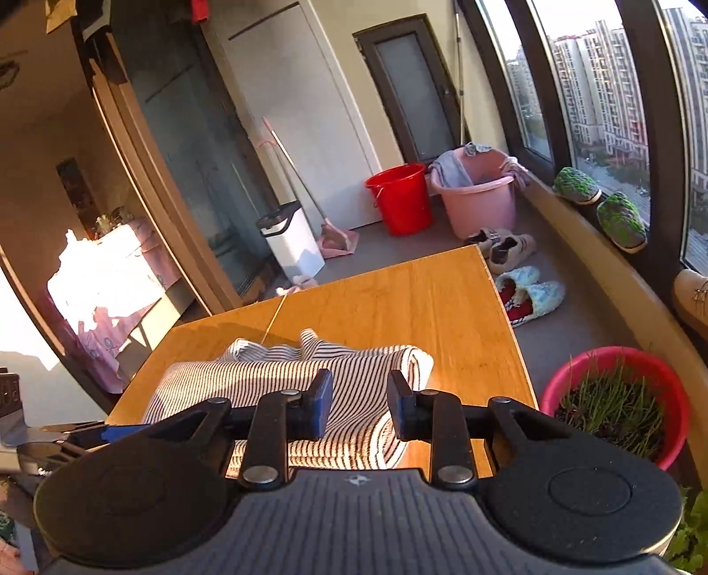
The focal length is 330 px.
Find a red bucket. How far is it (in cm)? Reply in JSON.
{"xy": [399, 190], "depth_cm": 160.6}
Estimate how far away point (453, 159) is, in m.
1.56
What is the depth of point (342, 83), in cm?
159.0
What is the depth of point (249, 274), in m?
1.78
